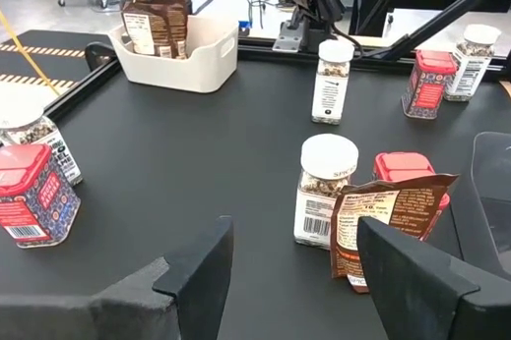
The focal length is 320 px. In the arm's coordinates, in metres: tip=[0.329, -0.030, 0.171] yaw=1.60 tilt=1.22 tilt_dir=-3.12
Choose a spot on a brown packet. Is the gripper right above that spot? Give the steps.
Brown packet: pixel (408, 208)
Going straight down, the gripper lands: below the picture
Gap right in the picture ≈ 0.098 m
Gap up in the picture ≈ 0.095 m
Picture right, in the arm's axes = (cos(yaw), sin(yaw)) = (cos(1.60), sin(1.60)) = (-0.029, 1.000)
Picture up, in the arm's axes = (-sin(yaw), cos(yaw)) = (-1.000, -0.029)
Move = gap right × picture right + gap up × picture up = 0.098 × (-0.029, 1.000) + 0.095 × (-1.000, -0.029) = (-0.098, 0.095) m
New position = tip + move = (0.329, -0.030) + (-0.098, 0.095) = (0.231, 0.065) m
Distance to move = √((-0.098)² + 0.095²) = 0.136 m
Lined up (within 0.02 m)? 0.136 ≥ 0.02, so no
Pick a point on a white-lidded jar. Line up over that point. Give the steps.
White-lidded jar: pixel (326, 190)
Going straight down, the gripper lands: below the picture
Gap right in the picture ≈ 0.042 m
Gap up in the picture ≈ 0.121 m
Picture right, in the arm's axes = (cos(yaw), sin(yaw)) = (cos(1.60), sin(1.60)) = (-0.029, 1.000)
Picture up, in the arm's axes = (-sin(yaw), cos(yaw)) = (-1.000, -0.029)
Move = gap right × picture right + gap up × picture up = 0.042 × (-0.029, 1.000) + 0.121 × (-1.000, -0.029) = (-0.122, 0.038) m
New position = tip + move = (0.329, -0.030) + (-0.122, 0.038) = (0.207, 0.008) m
Distance to move = √((-0.122)² + 0.038²) = 0.128 m
Lined up before moving (within 0.02 m)? 0.128 ≥ 0.02, so no
